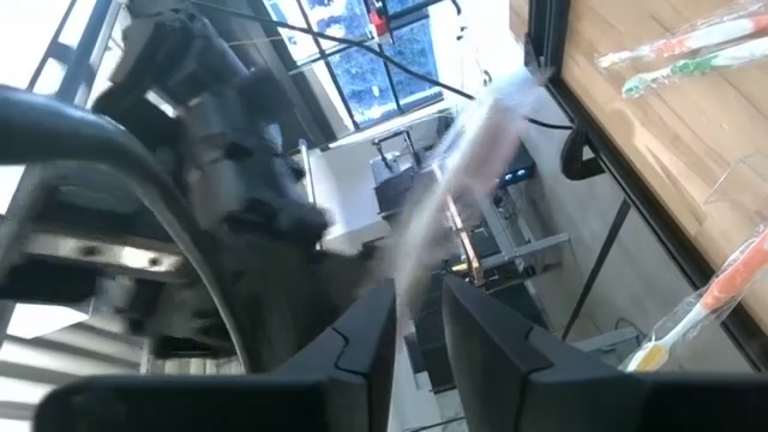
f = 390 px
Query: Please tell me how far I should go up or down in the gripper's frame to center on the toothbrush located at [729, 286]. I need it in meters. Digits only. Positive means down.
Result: 0.063
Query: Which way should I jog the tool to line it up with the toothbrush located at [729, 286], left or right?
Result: right
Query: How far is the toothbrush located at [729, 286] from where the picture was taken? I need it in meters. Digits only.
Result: 0.236
